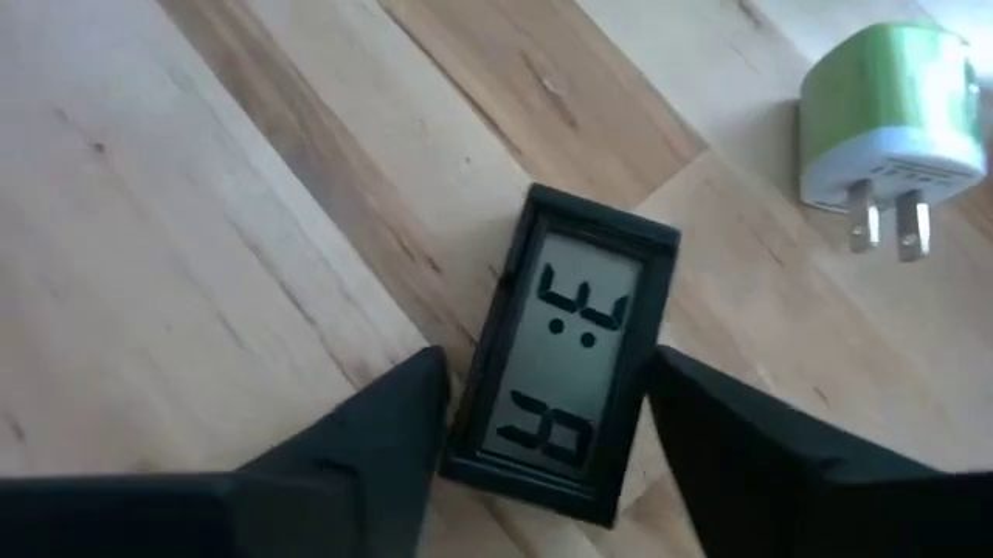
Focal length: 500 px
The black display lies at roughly 9.3 cm from the camera.
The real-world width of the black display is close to 3.2 cm.
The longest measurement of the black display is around 5.5 cm.
